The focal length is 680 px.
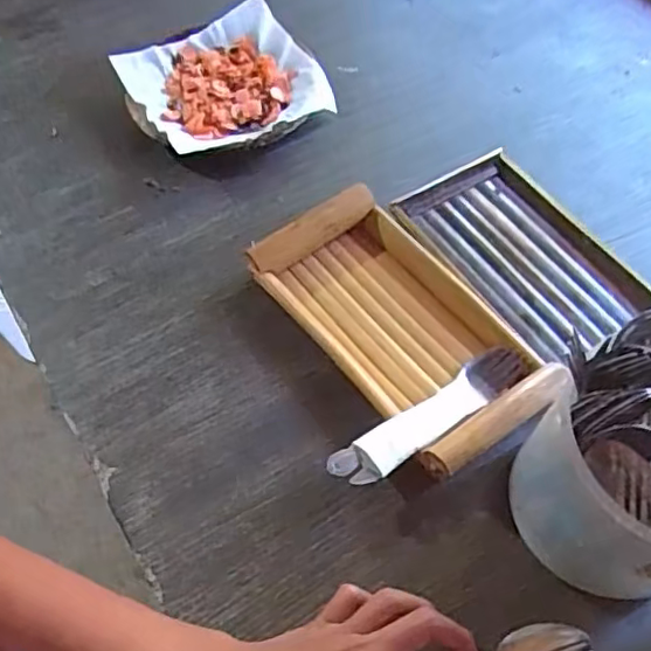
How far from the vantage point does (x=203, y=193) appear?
650 millimetres

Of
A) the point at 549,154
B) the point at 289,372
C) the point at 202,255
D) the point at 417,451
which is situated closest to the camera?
the point at 417,451

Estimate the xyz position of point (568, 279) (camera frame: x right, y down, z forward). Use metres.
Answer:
(0.210, -0.037, 0.616)

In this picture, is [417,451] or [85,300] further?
[85,300]

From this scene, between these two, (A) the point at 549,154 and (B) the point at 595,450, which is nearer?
(B) the point at 595,450

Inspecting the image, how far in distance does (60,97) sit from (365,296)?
1.339 feet

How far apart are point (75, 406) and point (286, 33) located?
0.46m

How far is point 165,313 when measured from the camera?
580mm

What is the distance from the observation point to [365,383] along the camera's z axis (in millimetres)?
537

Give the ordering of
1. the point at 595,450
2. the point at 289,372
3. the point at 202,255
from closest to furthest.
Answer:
the point at 595,450 → the point at 289,372 → the point at 202,255

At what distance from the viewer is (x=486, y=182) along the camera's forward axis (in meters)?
0.65

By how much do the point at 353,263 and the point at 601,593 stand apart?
32.0 cm

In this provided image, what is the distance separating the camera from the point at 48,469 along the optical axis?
1498 millimetres

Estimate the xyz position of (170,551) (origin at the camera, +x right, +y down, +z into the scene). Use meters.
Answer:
(-0.112, 0.163, 0.466)

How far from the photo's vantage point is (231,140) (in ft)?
2.23

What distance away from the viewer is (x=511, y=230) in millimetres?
637

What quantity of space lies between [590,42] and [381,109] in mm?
256

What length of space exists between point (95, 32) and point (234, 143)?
264 mm

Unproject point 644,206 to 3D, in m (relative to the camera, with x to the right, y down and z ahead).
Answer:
(0.291, -0.106, 0.662)

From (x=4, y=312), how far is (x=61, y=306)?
39.88 inches

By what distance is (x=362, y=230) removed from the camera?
2.011 feet

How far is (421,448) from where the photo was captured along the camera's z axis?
0.48m

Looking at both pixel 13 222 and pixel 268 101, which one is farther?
pixel 268 101
